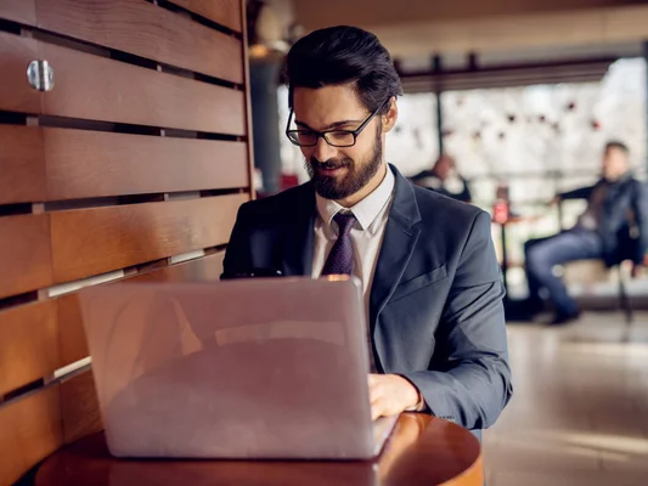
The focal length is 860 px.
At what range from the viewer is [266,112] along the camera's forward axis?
32.9 feet

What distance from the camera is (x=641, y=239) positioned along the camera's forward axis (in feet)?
23.6

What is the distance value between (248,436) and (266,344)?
0.59 feet

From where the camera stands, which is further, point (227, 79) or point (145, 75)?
point (227, 79)

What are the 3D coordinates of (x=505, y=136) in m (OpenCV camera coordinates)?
(2.11, -1.24, 10.04)

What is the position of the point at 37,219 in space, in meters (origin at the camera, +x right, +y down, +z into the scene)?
(-0.52, -0.04, 1.57)

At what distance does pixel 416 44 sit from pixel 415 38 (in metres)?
0.27

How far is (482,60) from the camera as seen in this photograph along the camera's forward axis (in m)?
11.1

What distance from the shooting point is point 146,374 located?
1.30 m

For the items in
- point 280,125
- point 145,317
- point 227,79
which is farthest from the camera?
point 280,125

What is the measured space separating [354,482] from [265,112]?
9.00m

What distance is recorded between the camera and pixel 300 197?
6.82ft

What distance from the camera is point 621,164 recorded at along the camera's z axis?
24.2 ft

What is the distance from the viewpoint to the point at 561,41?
31.2ft

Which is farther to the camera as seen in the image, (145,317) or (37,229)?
(37,229)

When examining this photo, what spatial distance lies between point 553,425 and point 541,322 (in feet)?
9.85

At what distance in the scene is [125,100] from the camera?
6.24 feet

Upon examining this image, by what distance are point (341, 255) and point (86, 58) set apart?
678mm

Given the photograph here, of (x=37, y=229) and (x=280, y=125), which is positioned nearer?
(x=37, y=229)

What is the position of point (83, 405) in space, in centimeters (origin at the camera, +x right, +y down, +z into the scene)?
(-49, 33, 176)

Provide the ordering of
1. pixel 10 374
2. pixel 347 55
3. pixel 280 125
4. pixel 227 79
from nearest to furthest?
pixel 10 374
pixel 347 55
pixel 227 79
pixel 280 125

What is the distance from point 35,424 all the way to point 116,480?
12.6 inches

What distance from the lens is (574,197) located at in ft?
25.7
